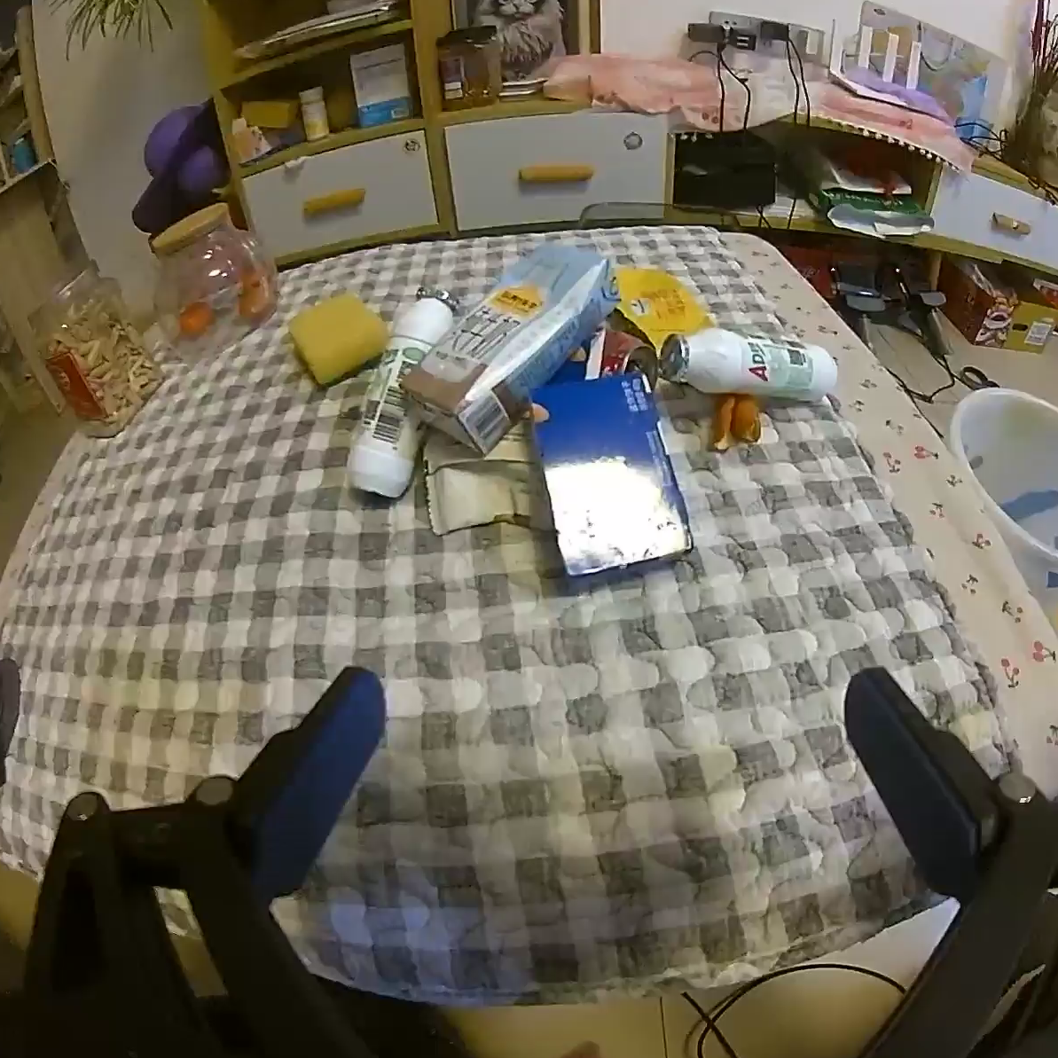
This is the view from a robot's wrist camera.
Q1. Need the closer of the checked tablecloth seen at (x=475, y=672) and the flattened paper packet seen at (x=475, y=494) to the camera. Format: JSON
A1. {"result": "checked tablecloth"}

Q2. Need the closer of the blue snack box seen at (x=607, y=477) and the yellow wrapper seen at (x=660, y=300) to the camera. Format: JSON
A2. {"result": "blue snack box"}

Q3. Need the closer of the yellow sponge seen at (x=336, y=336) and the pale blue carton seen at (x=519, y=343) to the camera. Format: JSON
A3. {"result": "pale blue carton"}

